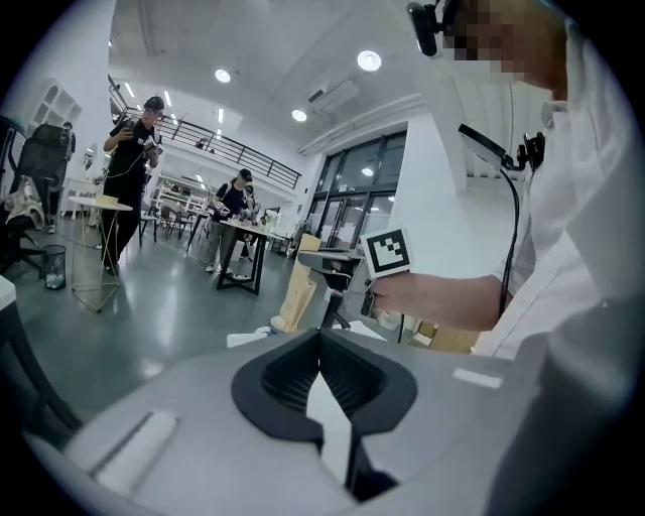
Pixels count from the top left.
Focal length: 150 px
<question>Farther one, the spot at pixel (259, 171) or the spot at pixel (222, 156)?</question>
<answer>spot at pixel (259, 171)</answer>
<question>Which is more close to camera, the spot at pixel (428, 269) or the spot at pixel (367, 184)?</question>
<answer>spot at pixel (428, 269)</answer>
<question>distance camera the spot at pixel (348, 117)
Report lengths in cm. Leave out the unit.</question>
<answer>405</answer>
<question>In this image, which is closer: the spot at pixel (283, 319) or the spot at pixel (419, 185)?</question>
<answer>spot at pixel (283, 319)</answer>
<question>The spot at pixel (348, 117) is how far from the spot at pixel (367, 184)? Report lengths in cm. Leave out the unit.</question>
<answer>271</answer>
